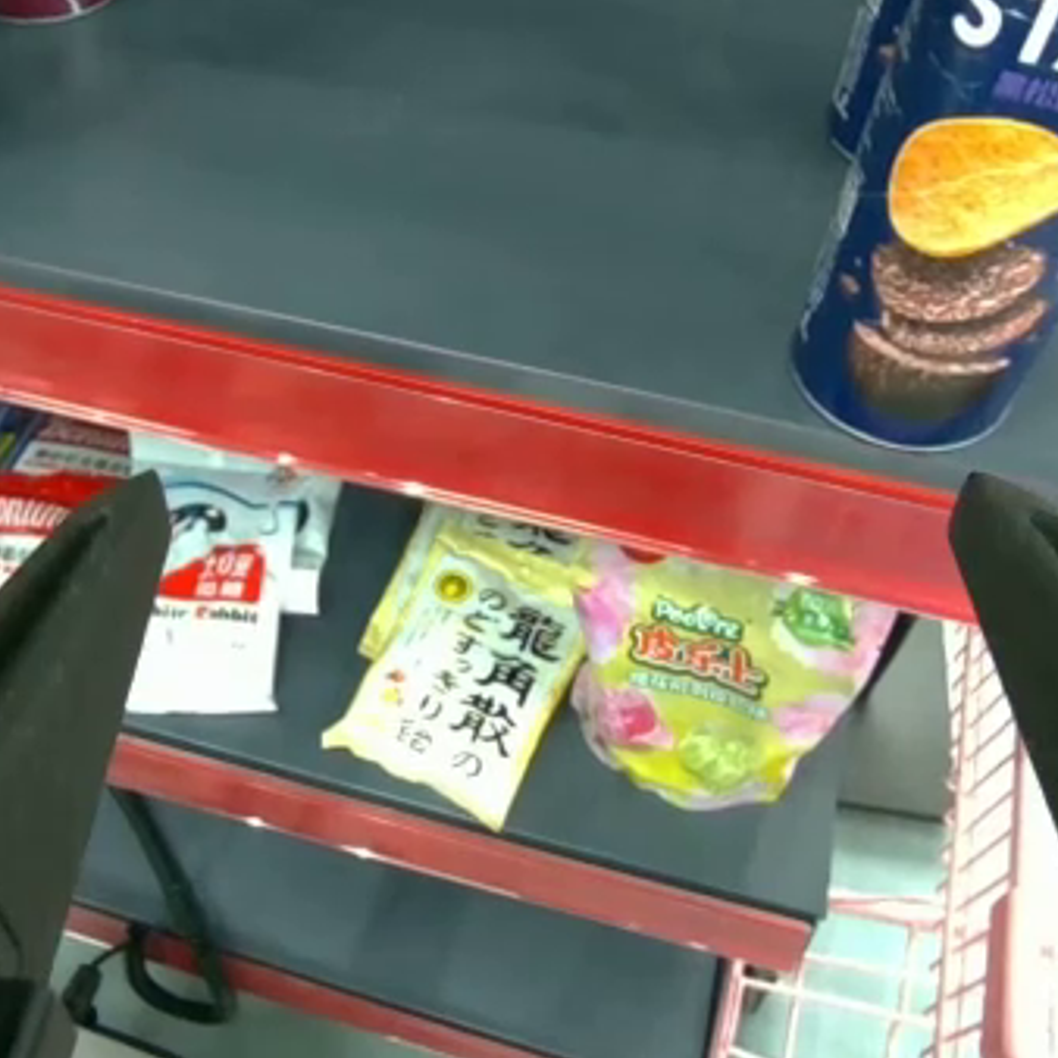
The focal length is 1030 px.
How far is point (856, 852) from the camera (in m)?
1.141
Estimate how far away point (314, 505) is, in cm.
77.3
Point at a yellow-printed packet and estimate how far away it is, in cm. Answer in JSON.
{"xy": [483, 643], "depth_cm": 71.0}
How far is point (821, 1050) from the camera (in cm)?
100.8
